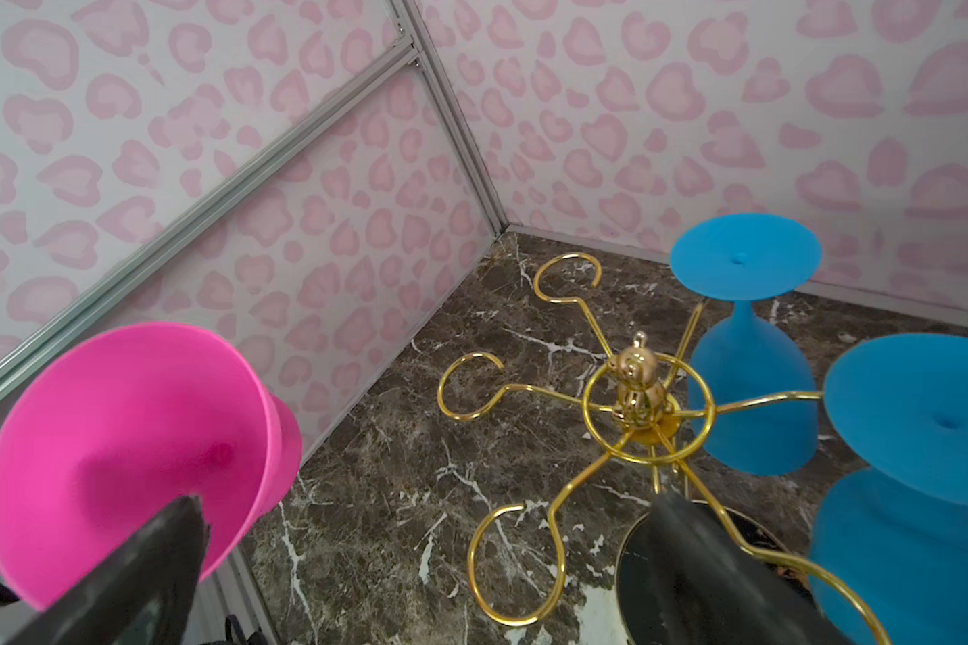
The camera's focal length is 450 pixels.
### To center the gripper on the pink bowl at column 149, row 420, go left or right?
left

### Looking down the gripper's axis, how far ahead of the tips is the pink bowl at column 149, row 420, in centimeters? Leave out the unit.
8.1

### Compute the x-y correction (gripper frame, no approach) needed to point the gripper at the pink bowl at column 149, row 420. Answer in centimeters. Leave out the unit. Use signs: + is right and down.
[-11.2, 5.4]

